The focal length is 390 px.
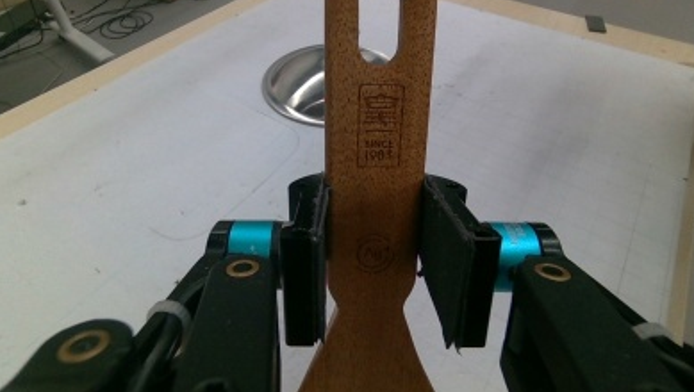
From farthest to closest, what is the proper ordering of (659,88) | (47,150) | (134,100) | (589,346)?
(659,88), (134,100), (47,150), (589,346)

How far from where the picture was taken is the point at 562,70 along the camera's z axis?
1.384 ft

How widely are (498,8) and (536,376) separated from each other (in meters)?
0.593

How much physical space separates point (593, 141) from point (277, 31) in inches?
14.25

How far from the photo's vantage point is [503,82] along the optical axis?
0.403m

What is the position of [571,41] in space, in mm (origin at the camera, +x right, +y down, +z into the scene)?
(267, -184, 462)

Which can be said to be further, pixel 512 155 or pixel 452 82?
pixel 452 82

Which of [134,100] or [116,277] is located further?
[134,100]

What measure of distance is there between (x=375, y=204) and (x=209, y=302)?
1.68 inches

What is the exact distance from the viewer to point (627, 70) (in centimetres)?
42.4

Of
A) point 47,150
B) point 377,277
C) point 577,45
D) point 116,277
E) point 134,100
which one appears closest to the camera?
point 377,277

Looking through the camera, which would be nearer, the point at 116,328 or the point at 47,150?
the point at 116,328

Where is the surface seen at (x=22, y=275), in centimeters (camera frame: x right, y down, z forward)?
(-21.6, 5.3, 25.0)

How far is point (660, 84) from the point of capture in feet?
1.335

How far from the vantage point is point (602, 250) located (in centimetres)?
27.1

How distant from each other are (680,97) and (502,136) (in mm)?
207

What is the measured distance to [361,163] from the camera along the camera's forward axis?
86mm

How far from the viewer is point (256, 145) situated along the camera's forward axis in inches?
13.19

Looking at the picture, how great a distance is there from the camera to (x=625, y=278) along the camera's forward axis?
10.12 inches

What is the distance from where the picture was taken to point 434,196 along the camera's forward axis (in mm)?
84

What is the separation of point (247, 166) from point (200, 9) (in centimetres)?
196.1

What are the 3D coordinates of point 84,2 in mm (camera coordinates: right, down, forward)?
(-1389, -1025, 1973)
